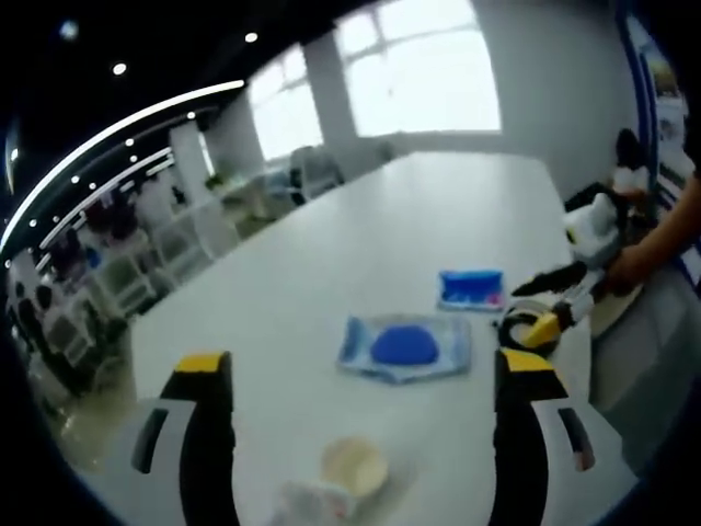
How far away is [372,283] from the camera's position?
53.5 cm

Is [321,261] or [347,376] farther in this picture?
[321,261]

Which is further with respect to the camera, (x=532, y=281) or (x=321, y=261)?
(x=321, y=261)

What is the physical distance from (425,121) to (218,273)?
241.0cm

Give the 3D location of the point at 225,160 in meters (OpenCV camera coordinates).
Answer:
(-3.273, -2.350, 4.624)

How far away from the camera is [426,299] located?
455 millimetres

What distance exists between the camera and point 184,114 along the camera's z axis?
3.089 meters

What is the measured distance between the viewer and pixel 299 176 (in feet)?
7.718

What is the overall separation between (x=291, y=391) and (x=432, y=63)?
2719 mm

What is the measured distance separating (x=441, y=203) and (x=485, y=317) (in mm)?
582

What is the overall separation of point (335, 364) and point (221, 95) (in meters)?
5.712

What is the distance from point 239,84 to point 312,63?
1841 millimetres

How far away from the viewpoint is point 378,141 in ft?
8.508

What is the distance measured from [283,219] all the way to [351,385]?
2.911 ft

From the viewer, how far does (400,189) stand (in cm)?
108.8

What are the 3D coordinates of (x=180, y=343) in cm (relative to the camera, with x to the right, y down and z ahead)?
(-48.2, 23.1, 45.5)

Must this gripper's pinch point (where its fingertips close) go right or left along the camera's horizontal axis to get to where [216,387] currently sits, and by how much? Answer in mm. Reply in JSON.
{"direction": "left", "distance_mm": 46}

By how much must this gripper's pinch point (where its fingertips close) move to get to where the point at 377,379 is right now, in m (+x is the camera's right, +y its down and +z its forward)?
(0.030, 0.141, 0.204)

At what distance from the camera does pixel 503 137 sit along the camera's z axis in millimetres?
1741

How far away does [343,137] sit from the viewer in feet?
9.215

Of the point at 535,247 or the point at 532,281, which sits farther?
the point at 535,247

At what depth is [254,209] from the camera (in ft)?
10.502

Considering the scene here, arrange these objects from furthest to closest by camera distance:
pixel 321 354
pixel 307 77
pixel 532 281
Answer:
pixel 307 77 → pixel 321 354 → pixel 532 281

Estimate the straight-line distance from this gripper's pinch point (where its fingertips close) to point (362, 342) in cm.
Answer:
27.6

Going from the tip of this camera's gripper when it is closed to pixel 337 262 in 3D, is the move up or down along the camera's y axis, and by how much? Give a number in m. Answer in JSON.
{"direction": "up", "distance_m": 0.037}

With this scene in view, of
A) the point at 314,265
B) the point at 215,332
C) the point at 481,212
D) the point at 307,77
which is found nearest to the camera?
the point at 215,332

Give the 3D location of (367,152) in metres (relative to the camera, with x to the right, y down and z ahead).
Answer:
(0.097, -1.330, 2.763)
